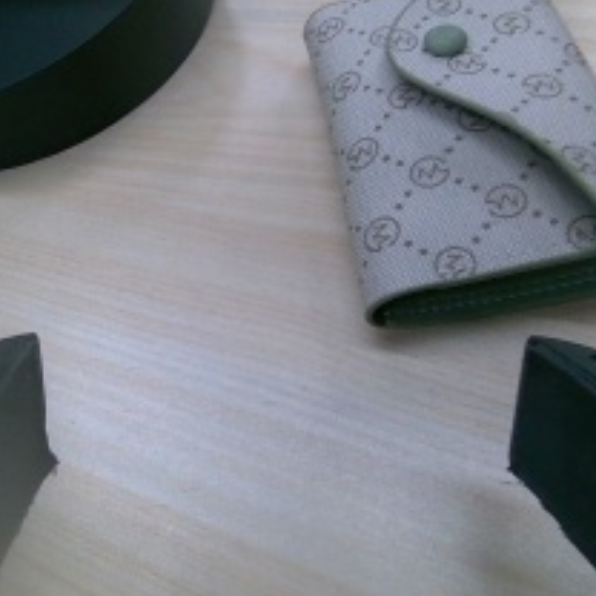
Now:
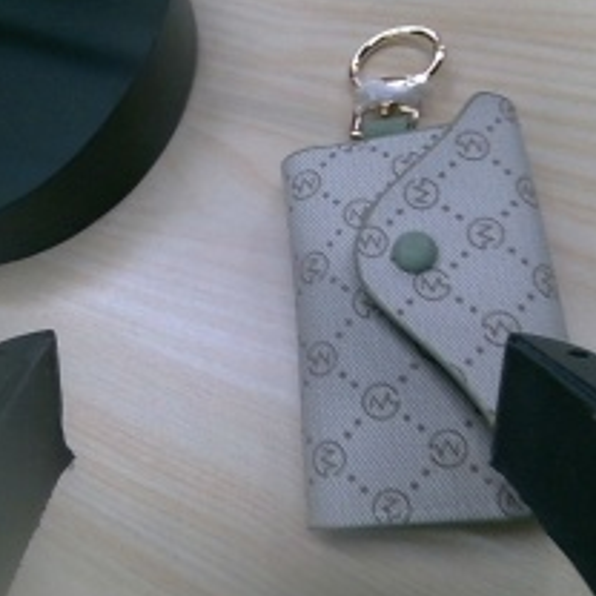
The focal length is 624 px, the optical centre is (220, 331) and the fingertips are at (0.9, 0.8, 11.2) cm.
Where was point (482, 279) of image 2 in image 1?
[516, 55]
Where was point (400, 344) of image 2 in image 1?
[442, 121]
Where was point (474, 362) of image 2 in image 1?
[520, 109]
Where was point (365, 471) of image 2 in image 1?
[422, 234]
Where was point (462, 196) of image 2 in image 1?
[484, 1]
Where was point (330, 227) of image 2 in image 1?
[359, 51]
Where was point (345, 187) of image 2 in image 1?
[368, 22]
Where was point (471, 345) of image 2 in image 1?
[514, 99]
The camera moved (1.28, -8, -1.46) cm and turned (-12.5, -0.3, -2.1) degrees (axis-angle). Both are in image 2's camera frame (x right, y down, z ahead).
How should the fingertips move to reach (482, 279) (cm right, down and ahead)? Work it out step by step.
Same point in image 1: (516, 55)
Lens distortion: small
Corrected for the turn = (516, 55) rotated by (12.5, 0.3, 2.1) degrees = (574, -116)
Parallax in y = -116 − 279 = -395 px
Pixels from centre = -116 − 331 = -447 px
Depth = (focal length × move down − pixels from centre × move ahead) ÷ parallax = (624 × (-8) − (-447) × (-1.46)) ÷ (-395) = (-4992 − 652.62) ÷ (-395) = -5644.62 ÷ (-395) = 14.3 cm
Right of the camera = (x − centre x) × depth ÷ focal length = (482 − 220) × 14.3 ÷ 624 = 6.0 cm
Down from the camera = (y − centre y) × depth ÷ focal length = (279 − 331) × 14.3 ÷ 624 = -1.2 cm
Offset = (right, down, depth) − fingertips = (6.0, -1.2, 14.3) − (0.9, 0.8, 11.2) = (5.1, -2.0, 3.1) cm
If I closed now, would that point be between the fingertips? no
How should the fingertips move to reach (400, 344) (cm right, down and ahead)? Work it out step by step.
Same point in image 1: (442, 121)
Lens distortion: small
Corrected for the turn = (442, 121) rotated by (12.5, 0.3, 2.1) degrees = (480, -36)
Parallax in y = -36 − 344 = -380 px
Pixels from centre = -36 − 331 = -367 px
Depth = (focal length × move down − pixels from centre × move ahead) ÷ parallax = (624 × (-8) − (-367) × (-1.46)) ÷ (-380) = (-4992 − 535.82) ÷ (-380) = -5527.82 ÷ (-380) = 14.5 cm
Right of the camera = (x − centre x) × depth ÷ focal length = (400 − 220) × 14.5 ÷ 624 = 4.2 cm
Down from the camera = (y − centre y) × depth ÷ focal length = (344 − 331) × 14.5 ÷ 624 = 0.3 cm
Offset = (right, down, depth) − fingertips = (4.2, 0.3, 14.5) − (0.9, 0.8, 11.2) = (3.3, -0.5, 3.3) cm
If I closed now, would that point be between the fingertips? no
